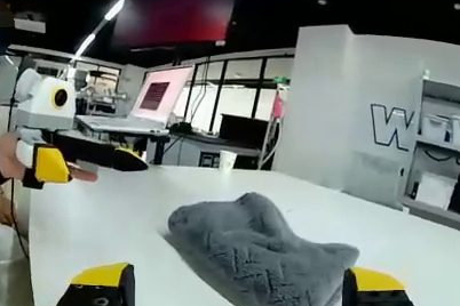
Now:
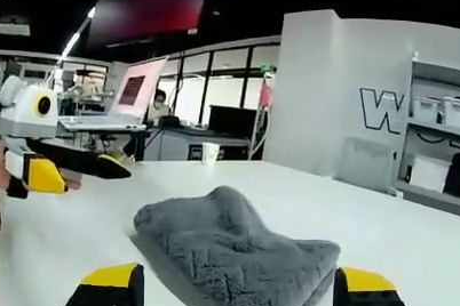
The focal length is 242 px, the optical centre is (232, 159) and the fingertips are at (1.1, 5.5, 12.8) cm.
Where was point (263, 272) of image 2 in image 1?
[299, 268]
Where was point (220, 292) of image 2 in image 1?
[261, 285]
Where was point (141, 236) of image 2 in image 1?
[176, 235]
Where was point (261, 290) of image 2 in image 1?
[298, 283]
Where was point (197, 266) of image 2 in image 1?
[239, 262]
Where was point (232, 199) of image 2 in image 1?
[263, 204]
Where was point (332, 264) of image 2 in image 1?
[352, 264]
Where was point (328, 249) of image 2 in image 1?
[348, 252]
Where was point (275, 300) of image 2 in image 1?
[311, 291]
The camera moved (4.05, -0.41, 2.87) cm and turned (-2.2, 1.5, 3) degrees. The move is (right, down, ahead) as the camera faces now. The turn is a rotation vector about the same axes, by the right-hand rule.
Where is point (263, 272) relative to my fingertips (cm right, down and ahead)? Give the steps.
In image 1: (299, 268)
Lens distortion: too large to triangulate
Depth by eye ≈ 21.0 cm
Right of the camera ≈ 2.9 cm
Down from the camera ≈ 10.6 cm
From the fingertips = (right, down, depth) − fingertips = (2.9, 10.6, 21.0) − (1.1, 5.5, 12.8) = (1.8, 5.1, 8.2) cm
Would closing now pinch that exact spot? no
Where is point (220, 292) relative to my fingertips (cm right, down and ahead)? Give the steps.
In image 1: (261, 285)
Lens distortion: too large to triangulate
Depth by eye ≈ 19.3 cm
Right of the camera ≈ -1.1 cm
Down from the camera ≈ 11.9 cm
From the fingertips = (right, down, depth) − fingertips = (-1.1, 11.9, 19.3) − (1.1, 5.5, 12.8) = (-2.2, 6.4, 6.5) cm
Would closing now pinch that exact spot? no
